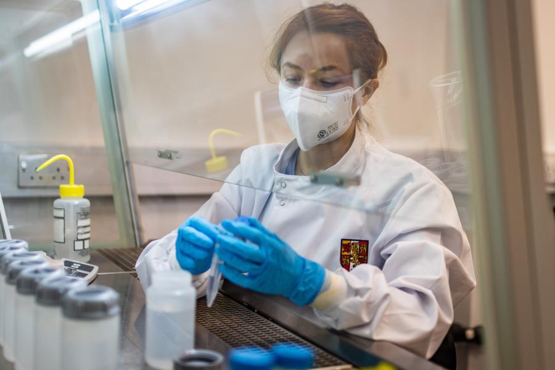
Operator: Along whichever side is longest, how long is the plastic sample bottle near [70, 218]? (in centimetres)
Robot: about 24cm
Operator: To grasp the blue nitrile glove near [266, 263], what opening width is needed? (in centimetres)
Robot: about 9cm
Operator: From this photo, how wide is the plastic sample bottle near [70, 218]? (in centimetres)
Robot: about 8cm
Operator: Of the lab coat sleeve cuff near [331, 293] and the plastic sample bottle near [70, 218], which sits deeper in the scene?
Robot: the plastic sample bottle
